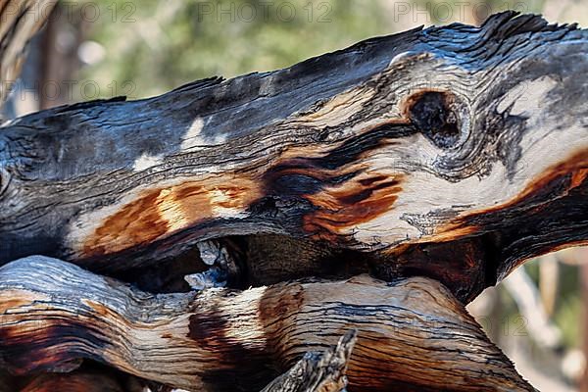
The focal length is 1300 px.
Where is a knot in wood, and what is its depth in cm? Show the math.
Position in the image: (435, 117)
Endpoints: (417, 93), (455, 144)
Size in pixels = sqrt((455 - 417)**2 + (144 - 93)**2) = 64 px
True size ~ 5.3 cm
Depth = focal length * true size / size in pixels = 1300 * 5.3 / 64 = 107.7 cm
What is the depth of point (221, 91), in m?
1.216
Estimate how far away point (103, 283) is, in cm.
125.0
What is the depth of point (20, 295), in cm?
122.5
